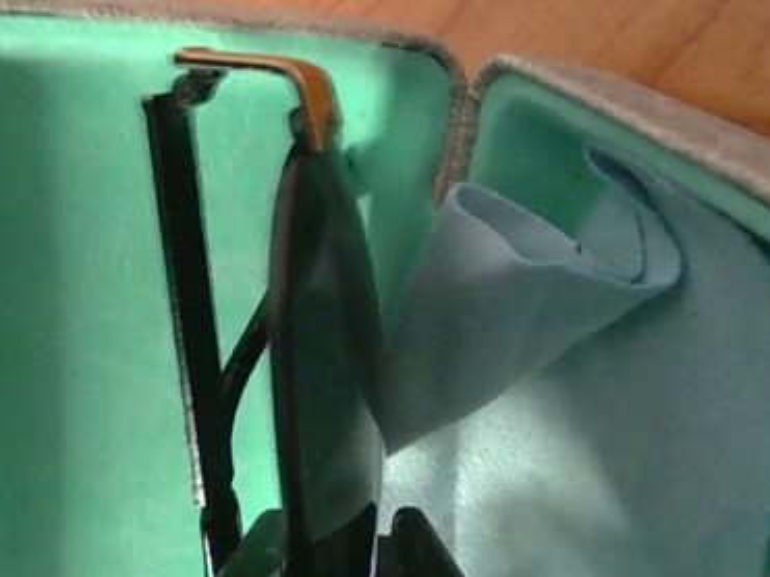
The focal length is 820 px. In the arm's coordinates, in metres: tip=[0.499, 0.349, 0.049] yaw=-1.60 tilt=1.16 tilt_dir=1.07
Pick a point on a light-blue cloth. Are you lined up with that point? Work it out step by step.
Light-blue cloth: pixel (602, 395)
Going straight down, the gripper lands at: (501, 507)
Error right in the image ≈ 0.015 m
Error up in the image ≈ 0.017 m
Image right, in the arm's axes = (cos(yaw), sin(yaw)) = (cos(-1.60), sin(-1.60)) = (-0.029, -1.000)
Image up, in the arm's axes = (-sin(yaw), cos(yaw)) = (1.000, -0.029)
Move = error right · image right + error up · image up = 0.015 · (-0.029, -1.000) + 0.017 · (1.000, -0.029) = (0.017, -0.015) m
Goal = tip + move = (0.499, 0.349) + (0.017, -0.015) = (0.516, 0.334) m
Distance to move = √(0.017² + (-0.015)²) = 0.023 m
Lined up (within 0.02 m)? 0.023 ≥ 0.02, so no
